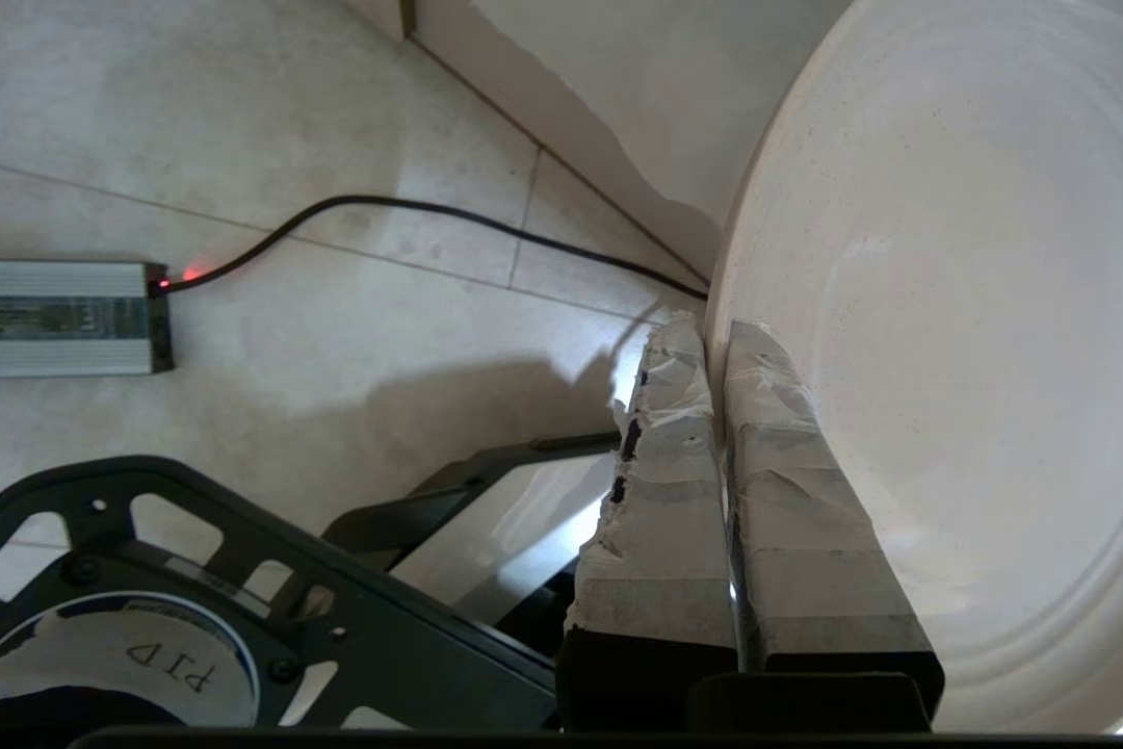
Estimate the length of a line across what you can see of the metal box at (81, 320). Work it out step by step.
Real size ~ 9.7 cm
Edges: (81, 261), (81, 376)
Size in the image = 376 - 261 = 115 px
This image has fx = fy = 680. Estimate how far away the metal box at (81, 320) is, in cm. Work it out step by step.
Distance = focal length * real size / size in the image = 680 * 9.7 / 115 = 57.4 cm
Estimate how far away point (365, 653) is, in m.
0.279
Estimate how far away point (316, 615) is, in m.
0.271
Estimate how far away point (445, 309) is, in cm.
70.2
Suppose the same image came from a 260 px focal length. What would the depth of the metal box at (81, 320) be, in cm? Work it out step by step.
Distance = focal length * real size / size in the image = 260 * 9.7 / 115 = 21.9 cm
